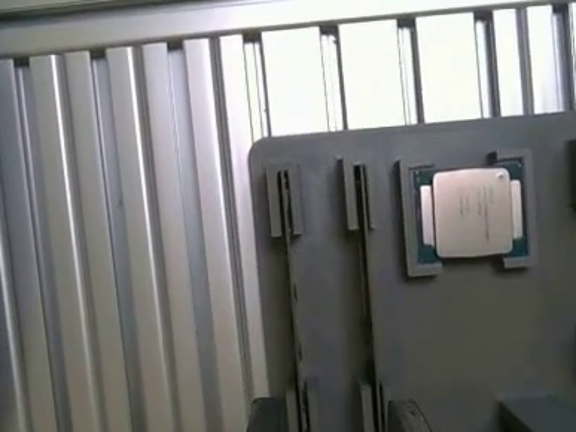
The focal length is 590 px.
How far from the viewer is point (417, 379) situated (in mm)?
297

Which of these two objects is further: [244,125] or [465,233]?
[244,125]

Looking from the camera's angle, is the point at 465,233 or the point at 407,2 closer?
the point at 465,233

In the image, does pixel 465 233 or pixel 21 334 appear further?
pixel 21 334

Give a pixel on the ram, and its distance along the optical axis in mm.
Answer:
(369, 309), 289 mm

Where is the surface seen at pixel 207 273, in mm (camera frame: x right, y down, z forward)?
(-42, 30, 308)

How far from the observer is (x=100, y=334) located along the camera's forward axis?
0.306 metres

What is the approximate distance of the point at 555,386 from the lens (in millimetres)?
297

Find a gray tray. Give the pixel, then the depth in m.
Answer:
(554, 365), 0.297 m

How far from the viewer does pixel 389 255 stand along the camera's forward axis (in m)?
0.298

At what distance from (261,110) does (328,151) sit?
0.042 meters

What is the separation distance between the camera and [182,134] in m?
0.311

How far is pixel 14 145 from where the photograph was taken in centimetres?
31.0

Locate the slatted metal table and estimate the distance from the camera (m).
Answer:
(139,262), 0.307 m

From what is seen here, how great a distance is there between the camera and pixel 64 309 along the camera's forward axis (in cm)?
30.7

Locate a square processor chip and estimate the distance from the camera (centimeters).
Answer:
[472,215], 28.4 centimeters

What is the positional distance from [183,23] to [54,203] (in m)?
0.116

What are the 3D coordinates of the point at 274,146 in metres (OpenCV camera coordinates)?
(-0.007, -0.035, 0.301)

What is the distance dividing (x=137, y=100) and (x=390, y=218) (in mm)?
145

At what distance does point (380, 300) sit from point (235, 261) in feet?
0.255

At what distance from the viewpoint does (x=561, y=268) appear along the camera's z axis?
29.8 centimetres
